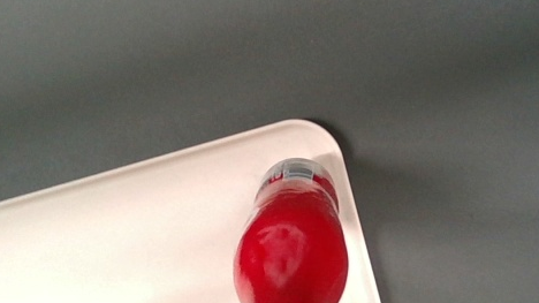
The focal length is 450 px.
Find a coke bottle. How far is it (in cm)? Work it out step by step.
Position in the image: (290, 271)
Endpoints: (237, 292), (341, 292)
Span in the image = 341 - 237 = 104 px
Actual span ~ 4.0 cm
Depth = focal length * actual span / span in the image = 450 * 4.0 / 104 = 17.3 cm
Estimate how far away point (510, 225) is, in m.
0.312
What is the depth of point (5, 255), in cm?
36.6
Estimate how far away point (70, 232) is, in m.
0.355
